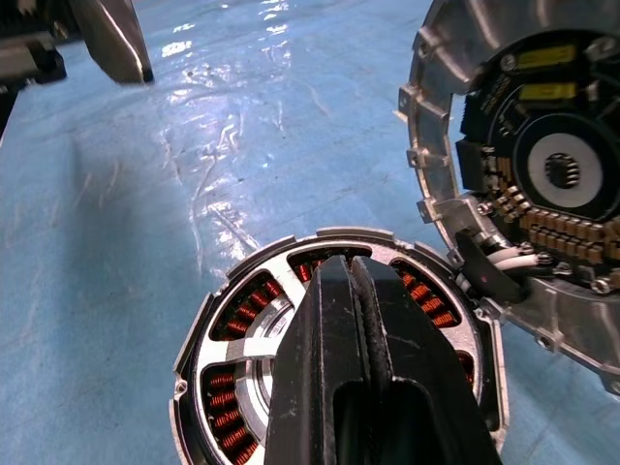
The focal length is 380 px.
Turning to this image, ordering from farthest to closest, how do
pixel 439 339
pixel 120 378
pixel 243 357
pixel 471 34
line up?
1. pixel 120 378
2. pixel 243 357
3. pixel 471 34
4. pixel 439 339

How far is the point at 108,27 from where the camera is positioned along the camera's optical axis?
0.111 meters

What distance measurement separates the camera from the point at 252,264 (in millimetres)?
134

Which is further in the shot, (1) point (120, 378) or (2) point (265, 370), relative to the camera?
(1) point (120, 378)

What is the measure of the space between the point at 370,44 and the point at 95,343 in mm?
317

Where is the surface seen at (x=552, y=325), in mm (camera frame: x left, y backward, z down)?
(-63, -96, 23)

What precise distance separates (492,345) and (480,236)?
30 millimetres

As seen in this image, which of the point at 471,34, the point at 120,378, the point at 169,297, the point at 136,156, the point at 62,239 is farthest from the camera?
the point at 136,156

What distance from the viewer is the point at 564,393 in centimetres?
12.4

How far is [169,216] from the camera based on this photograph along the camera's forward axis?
0.701ft

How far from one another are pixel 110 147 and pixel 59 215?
0.070 m

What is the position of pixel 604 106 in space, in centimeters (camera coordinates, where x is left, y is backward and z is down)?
(-5.7, -7.2, -2.4)

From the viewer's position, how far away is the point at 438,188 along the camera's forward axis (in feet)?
0.386

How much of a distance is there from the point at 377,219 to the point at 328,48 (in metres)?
0.226

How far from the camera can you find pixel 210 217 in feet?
0.681

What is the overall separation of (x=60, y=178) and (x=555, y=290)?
28.5cm

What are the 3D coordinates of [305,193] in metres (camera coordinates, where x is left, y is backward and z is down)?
(-0.001, -0.210, -0.022)

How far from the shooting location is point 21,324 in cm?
17.6

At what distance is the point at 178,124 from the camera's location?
0.286 meters

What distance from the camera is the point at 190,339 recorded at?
0.403 feet

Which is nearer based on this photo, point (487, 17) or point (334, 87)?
point (487, 17)

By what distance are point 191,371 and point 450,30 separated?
11.7 centimetres

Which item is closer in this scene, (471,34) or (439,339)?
(439,339)
